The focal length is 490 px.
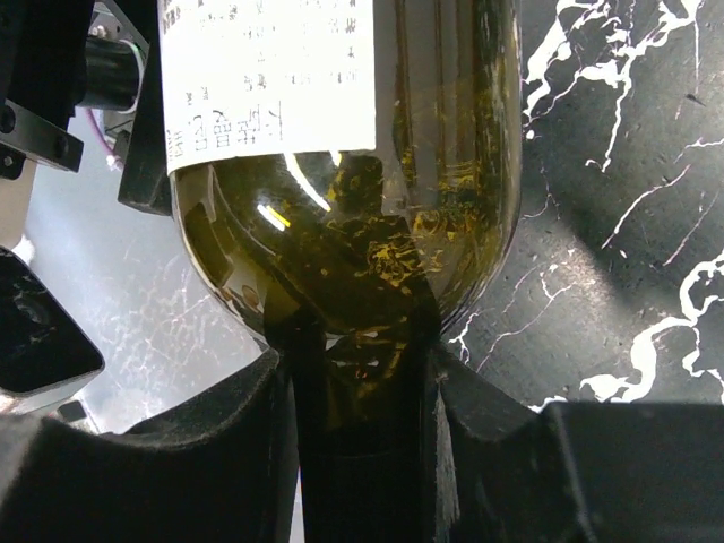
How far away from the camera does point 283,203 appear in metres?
0.100

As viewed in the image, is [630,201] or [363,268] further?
[630,201]

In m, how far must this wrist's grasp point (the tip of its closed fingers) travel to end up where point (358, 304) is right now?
0.046

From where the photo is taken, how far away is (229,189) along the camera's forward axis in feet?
0.340

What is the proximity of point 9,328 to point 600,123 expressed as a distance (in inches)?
9.89

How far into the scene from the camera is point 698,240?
0.221 metres

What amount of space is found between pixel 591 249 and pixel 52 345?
9.30 inches

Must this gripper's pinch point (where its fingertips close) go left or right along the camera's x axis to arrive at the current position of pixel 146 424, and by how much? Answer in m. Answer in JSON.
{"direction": "left", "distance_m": 0.032}

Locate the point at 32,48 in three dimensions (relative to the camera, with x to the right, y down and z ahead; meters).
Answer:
(-0.080, -0.054, 0.123)

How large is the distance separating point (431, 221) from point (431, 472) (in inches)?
2.02

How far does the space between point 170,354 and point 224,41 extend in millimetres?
484

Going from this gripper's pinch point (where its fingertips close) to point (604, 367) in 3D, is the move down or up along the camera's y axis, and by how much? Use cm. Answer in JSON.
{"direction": "down", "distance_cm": 3.2}

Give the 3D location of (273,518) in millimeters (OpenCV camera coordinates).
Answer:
(-17, 48, 95)

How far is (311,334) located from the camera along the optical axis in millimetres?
110

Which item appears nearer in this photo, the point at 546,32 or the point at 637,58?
the point at 637,58

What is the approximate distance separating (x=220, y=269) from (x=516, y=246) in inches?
8.03

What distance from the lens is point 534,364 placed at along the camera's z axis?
0.916ft

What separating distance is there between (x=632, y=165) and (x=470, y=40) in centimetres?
17.6

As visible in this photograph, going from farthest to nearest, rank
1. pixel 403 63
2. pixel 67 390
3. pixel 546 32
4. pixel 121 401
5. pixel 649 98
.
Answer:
pixel 121 401, pixel 546 32, pixel 649 98, pixel 67 390, pixel 403 63

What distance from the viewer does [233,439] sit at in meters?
0.071

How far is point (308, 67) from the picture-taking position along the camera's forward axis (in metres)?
0.094

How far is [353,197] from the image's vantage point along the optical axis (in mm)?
99

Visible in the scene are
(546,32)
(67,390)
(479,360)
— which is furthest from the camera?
(479,360)

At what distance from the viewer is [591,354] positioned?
25.9 centimetres

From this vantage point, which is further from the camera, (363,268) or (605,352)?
(605,352)

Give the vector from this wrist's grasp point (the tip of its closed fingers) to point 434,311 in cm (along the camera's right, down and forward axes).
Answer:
(1.7, -1.0, -3.9)

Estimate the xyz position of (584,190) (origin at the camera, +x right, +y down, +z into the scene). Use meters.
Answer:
(0.116, -0.042, 0.249)
